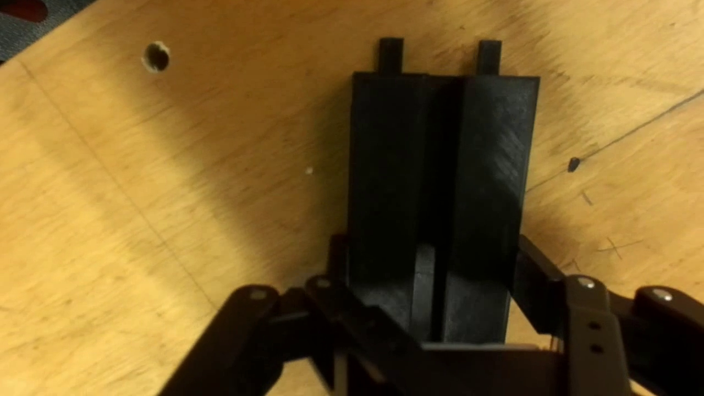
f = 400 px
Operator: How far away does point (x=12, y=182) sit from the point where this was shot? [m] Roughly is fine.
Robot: About 0.15m
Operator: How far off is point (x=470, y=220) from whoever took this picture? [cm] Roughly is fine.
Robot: About 15cm
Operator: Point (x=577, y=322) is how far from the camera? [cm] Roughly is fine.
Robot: About 9cm
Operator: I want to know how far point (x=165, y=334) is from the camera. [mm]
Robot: About 173mm
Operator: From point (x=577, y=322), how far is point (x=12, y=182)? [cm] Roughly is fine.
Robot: About 19cm
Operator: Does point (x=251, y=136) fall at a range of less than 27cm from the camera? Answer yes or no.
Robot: Yes
